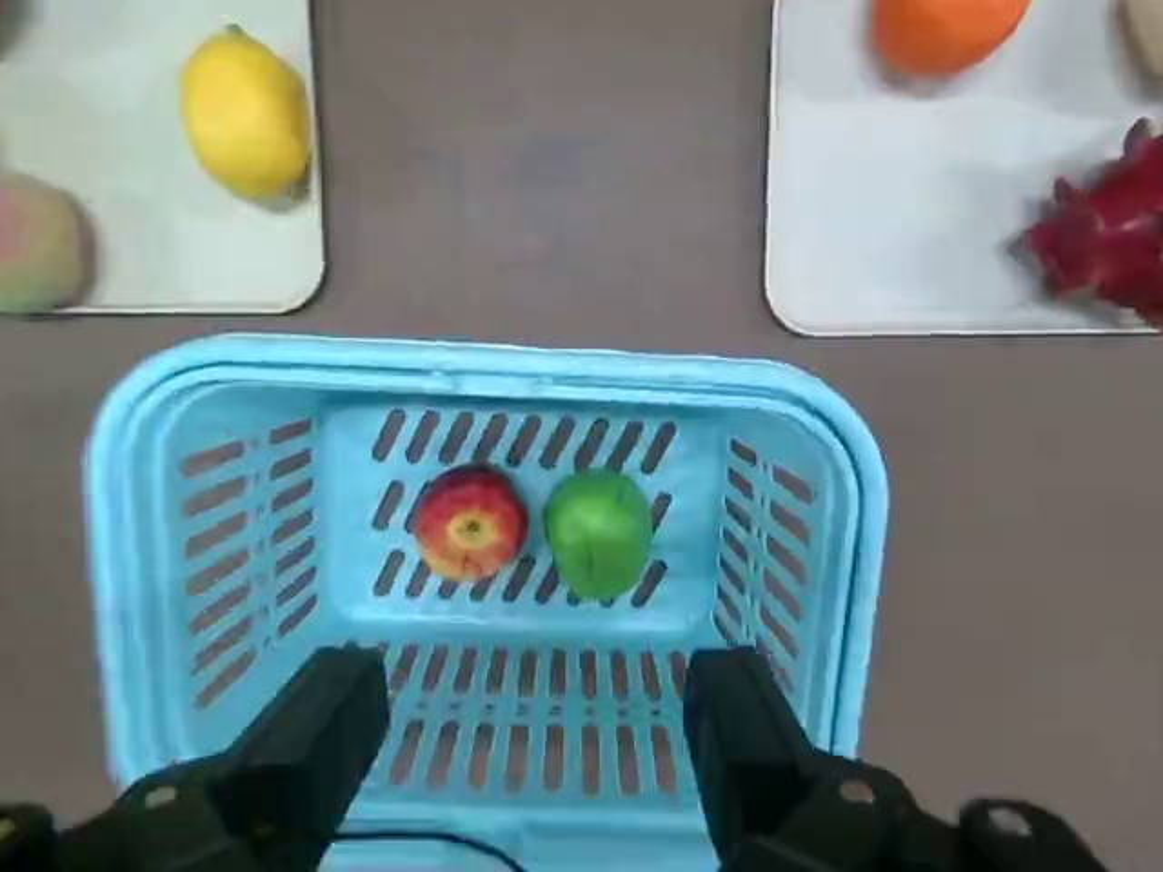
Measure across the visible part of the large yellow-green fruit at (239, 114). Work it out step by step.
Physical size: about 6.3 cm
Edge pixels: (183, 121), (306, 106)
Size in the image = sqrt((306 - 183)^2 + (121 - 106)^2) = 124 px
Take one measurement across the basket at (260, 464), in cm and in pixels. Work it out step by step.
Physical size: about 32.1 cm
Edge pixels: (92, 584), (871, 626)
Size in the image = sqrt((871 - 92)^2 + (626 - 584)^2) = 780 px
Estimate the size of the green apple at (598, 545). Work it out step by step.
Physical size: about 7.3 cm
Edge pixels: (598, 471), (598, 598)
Size in the image = 598 - 471 = 127 px
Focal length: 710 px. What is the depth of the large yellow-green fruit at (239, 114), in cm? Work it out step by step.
Depth = focal length * physical size / size in the image = 710 * 6.3 / 124 = 36.1 cm
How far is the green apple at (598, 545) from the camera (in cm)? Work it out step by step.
Depth = focal length * physical size / size in the image = 710 * 7.3 / 127 = 40.8 cm
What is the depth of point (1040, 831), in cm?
8.3
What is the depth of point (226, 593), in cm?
35.1
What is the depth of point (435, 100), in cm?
41.7
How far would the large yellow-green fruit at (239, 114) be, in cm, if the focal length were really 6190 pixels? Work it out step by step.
Depth = focal length * physical size / size in the image = 6190 * 6.3 / 124 = 314.5 cm
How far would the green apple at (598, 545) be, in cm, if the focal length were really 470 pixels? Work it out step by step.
Depth = focal length * physical size / size in the image = 470 * 7.3 / 127 = 27.0 cm
